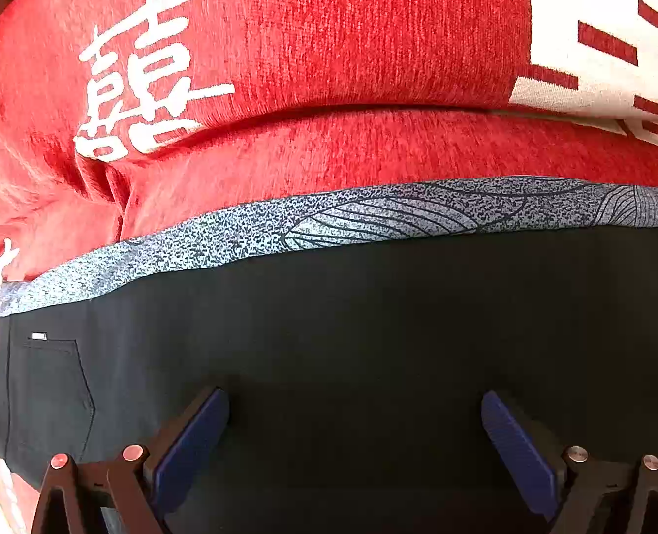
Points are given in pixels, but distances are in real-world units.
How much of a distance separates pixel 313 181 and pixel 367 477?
166mm

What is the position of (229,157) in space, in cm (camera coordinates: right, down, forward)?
(-7.7, -8.6, 21.8)

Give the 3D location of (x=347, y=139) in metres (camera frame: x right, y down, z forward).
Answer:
(0.011, -0.088, 0.198)

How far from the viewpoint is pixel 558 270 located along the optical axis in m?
0.128

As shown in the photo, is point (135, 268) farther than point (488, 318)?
Yes

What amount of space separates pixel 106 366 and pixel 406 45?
0.267 m

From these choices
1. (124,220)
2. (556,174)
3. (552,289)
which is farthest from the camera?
(124,220)

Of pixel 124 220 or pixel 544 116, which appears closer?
pixel 544 116

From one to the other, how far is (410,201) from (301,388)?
10.8 cm

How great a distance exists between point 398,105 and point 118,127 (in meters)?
0.220

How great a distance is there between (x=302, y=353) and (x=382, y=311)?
0.133ft

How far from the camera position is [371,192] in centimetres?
16.1

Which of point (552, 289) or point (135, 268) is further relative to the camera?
point (135, 268)

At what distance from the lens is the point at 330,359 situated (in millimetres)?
128

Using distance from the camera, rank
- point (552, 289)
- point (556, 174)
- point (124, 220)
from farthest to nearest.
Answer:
point (124, 220), point (556, 174), point (552, 289)

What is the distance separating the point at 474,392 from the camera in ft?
0.364

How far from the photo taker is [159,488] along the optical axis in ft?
0.183

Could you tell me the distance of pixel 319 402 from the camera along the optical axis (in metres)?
0.120

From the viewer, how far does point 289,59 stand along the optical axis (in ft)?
0.512

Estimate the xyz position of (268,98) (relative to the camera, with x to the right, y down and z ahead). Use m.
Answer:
(-0.041, -0.112, 0.178)

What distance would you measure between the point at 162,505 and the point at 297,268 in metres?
0.118

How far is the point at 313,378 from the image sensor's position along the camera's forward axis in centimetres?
12.6

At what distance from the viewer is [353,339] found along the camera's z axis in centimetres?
13.1
